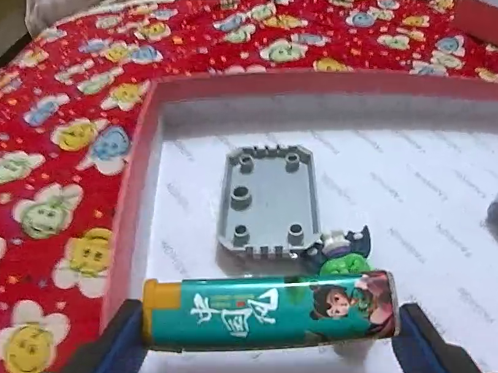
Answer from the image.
Operator: Measured side to side, is the teal tube at (x=248, y=312) larger than 1 centimetre?
Robot: Yep
Operator: I want the one farther from the camera, the red bedspread at (x=10, y=209) or the teal tube at (x=248, y=312).
Robot: red bedspread
